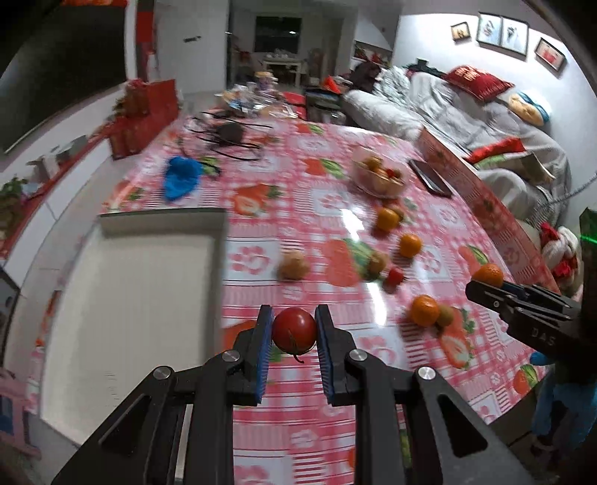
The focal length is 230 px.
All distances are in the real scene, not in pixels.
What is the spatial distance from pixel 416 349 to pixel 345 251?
150 mm

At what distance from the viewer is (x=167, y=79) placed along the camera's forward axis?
284.5 centimetres

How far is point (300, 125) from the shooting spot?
0.608 m

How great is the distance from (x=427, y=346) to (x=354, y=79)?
2.886 metres

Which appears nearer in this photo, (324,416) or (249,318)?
(324,416)

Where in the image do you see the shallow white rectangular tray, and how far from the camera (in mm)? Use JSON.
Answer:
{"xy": [130, 299], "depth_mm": 210}

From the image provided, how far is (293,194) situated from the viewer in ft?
1.186

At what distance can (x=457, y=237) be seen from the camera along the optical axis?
344 millimetres

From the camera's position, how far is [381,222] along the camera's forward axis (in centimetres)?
31.3

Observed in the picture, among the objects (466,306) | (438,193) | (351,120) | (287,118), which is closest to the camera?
(466,306)

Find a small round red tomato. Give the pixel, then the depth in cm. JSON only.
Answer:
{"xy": [293, 330], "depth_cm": 10.6}

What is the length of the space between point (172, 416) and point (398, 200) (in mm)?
441

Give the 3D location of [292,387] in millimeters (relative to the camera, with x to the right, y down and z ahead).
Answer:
(0, 117, 179)

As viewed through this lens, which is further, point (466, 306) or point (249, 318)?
point (466, 306)

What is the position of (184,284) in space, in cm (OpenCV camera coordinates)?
(-12.0, 3.3, 23.4)

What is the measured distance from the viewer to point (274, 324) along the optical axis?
0.112 metres

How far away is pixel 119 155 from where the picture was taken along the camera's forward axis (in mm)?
1549

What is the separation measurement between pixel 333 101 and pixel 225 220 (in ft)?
3.179

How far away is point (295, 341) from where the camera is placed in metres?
0.105
